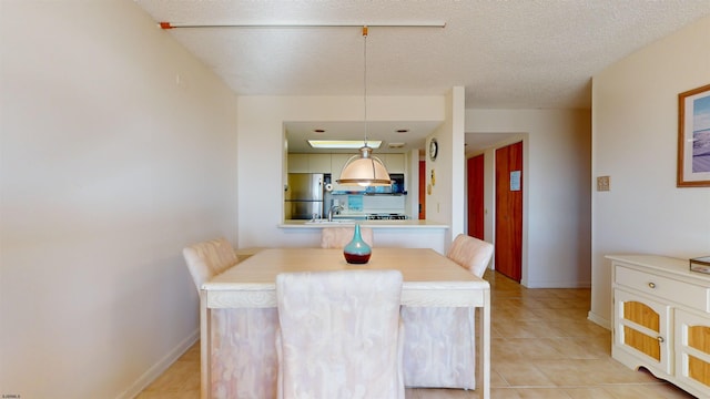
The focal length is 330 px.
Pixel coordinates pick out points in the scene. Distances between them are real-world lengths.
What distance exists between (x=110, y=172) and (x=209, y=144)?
1257 mm

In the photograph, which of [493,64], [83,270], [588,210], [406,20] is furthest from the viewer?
[588,210]

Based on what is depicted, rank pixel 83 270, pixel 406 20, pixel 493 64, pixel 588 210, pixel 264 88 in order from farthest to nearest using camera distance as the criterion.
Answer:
1. pixel 588 210
2. pixel 264 88
3. pixel 493 64
4. pixel 406 20
5. pixel 83 270

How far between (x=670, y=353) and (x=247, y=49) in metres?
3.45

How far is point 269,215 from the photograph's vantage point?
3.72 metres

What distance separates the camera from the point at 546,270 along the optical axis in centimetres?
432

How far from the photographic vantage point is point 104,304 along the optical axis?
5.52ft

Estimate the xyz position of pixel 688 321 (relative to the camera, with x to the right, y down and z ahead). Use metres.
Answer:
(1.87, 0.69, 1.83)

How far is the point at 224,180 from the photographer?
3.31 m

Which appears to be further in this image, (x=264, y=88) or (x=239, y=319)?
(x=264, y=88)

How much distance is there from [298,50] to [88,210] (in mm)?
1756

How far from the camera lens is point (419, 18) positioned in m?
2.06

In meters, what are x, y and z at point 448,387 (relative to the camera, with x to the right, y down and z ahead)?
(0.56, 1.13, 1.96)

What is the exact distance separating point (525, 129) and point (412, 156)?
6.49 ft

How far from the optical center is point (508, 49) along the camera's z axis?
8.23 feet

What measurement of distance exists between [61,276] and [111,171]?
566 mm

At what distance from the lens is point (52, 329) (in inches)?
54.9

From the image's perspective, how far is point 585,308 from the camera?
3.49 metres

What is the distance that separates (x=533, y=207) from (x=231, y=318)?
3.95 metres

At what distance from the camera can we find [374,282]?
1.21 m

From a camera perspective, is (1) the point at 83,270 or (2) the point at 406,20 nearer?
(1) the point at 83,270

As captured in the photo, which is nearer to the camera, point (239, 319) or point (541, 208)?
point (239, 319)

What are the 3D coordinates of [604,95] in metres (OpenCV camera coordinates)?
(2.29, -0.95, 3.00)
